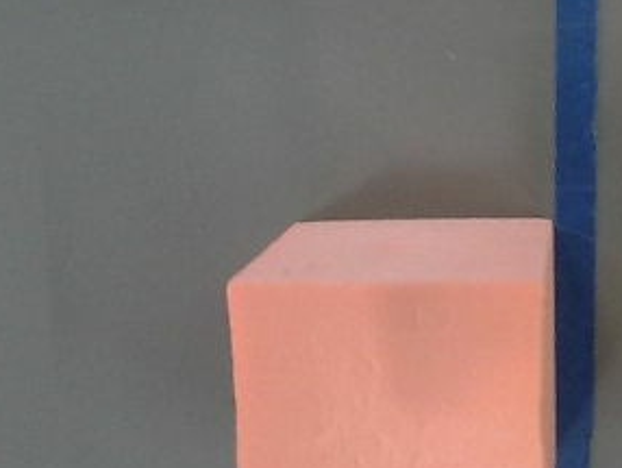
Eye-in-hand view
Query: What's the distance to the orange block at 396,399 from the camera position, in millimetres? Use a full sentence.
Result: From where the picture was taken, the orange block at 396,399 is about 190 mm away.
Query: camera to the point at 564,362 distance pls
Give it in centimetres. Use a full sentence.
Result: From the lens, the point at 564,362 is about 24.1 cm away.
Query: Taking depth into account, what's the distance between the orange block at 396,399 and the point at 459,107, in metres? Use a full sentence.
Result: The actual distance between the orange block at 396,399 and the point at 459,107 is close to 0.077 m.
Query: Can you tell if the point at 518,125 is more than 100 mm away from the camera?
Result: Yes.
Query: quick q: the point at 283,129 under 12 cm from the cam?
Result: No.
